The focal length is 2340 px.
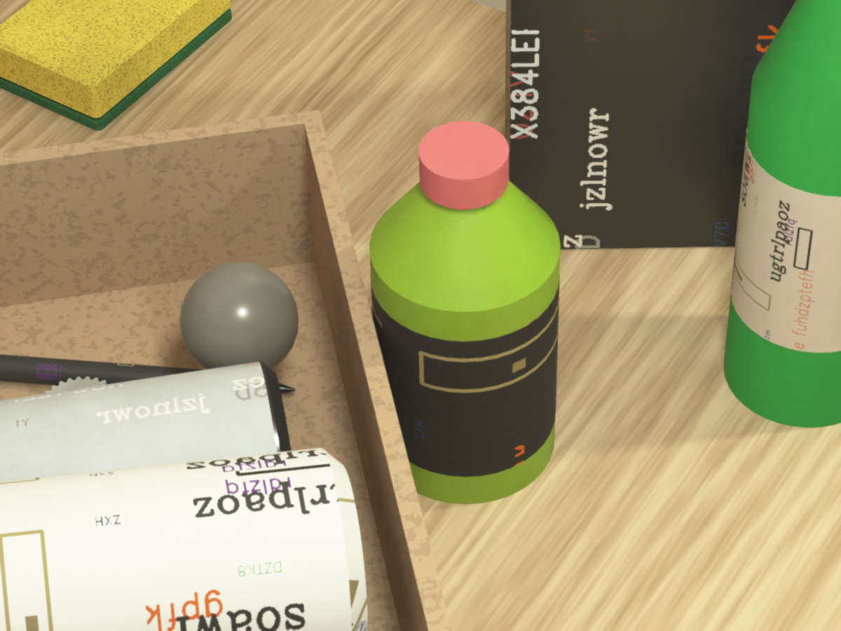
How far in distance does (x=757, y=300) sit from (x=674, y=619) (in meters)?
0.120

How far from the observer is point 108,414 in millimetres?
791

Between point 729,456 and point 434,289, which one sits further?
point 729,456

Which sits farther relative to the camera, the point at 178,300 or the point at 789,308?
the point at 178,300

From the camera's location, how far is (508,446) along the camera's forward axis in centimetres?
83.4

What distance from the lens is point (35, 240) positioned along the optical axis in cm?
90.5

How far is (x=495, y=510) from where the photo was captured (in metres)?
0.848

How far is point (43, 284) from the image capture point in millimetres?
921

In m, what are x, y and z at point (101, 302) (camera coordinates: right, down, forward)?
(-0.126, -0.005, 0.926)

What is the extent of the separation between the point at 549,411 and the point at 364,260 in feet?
0.443

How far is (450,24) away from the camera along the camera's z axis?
3.463 ft

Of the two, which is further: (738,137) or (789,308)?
(738,137)

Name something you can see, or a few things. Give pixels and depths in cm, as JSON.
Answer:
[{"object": "ball", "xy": [238, 317], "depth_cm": 82.4}]

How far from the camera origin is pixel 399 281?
2.588ft

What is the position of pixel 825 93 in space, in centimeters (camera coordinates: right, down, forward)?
(13.4, -7.3, 77.2)

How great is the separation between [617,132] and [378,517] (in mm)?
186

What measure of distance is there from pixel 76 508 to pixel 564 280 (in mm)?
277

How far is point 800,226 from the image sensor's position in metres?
0.807
